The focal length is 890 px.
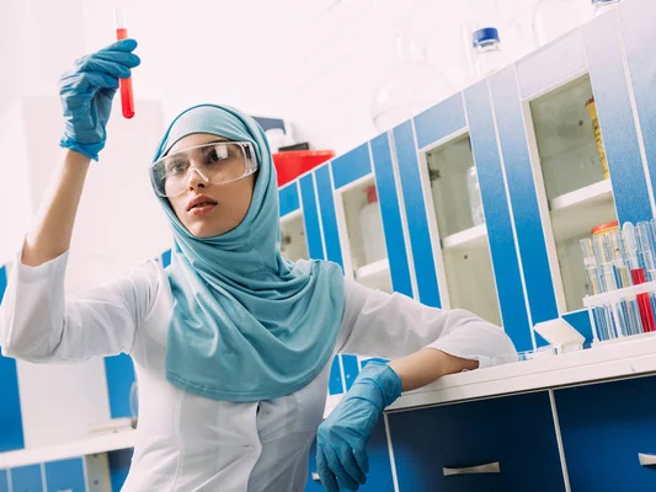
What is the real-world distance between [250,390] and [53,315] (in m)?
0.34

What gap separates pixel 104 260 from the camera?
12.3ft

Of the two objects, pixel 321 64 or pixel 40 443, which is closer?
pixel 321 64

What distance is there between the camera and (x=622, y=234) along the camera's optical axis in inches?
60.1

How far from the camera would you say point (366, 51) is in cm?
276

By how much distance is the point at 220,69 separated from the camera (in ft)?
11.5

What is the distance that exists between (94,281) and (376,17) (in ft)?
5.65

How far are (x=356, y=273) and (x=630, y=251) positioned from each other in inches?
39.6

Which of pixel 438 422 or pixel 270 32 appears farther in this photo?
pixel 270 32

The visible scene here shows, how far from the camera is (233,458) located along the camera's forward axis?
1.44 m

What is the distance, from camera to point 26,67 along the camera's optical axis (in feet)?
15.2

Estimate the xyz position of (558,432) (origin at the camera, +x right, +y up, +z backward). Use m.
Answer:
(0.32, -0.26, -1.25)

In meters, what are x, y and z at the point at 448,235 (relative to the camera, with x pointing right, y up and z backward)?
(0.29, 0.02, -2.12)

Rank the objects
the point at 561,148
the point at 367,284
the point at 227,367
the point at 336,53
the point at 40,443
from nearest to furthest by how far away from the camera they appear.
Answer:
the point at 227,367
the point at 561,148
the point at 367,284
the point at 336,53
the point at 40,443

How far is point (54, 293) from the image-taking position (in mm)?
1273

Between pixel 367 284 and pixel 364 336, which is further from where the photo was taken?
pixel 367 284

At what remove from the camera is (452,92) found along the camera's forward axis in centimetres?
224

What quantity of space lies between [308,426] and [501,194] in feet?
2.30

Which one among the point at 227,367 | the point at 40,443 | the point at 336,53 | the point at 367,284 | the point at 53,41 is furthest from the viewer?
the point at 53,41

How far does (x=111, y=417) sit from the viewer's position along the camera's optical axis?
3849mm

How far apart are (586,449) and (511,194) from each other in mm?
782

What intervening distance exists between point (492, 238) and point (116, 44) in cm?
94

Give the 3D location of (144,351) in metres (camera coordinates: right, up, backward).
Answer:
(-0.30, -0.17, -1.47)
